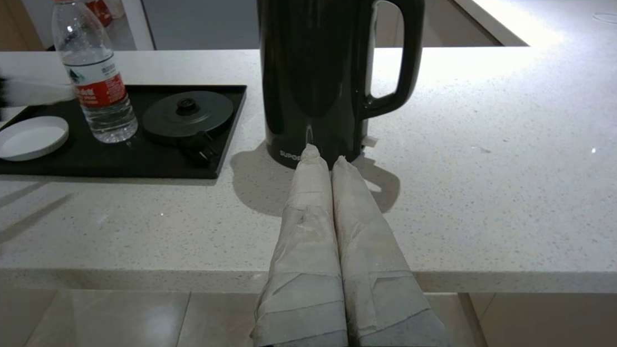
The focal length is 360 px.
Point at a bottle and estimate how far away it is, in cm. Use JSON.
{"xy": [82, 43], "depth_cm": 43.0}
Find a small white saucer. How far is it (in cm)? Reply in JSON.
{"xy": [33, 137], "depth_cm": 52.3}
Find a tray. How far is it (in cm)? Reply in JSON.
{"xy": [137, 158], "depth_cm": 49.2}
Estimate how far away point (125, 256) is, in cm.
36.9
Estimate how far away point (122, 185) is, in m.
0.455
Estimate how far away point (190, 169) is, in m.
0.458
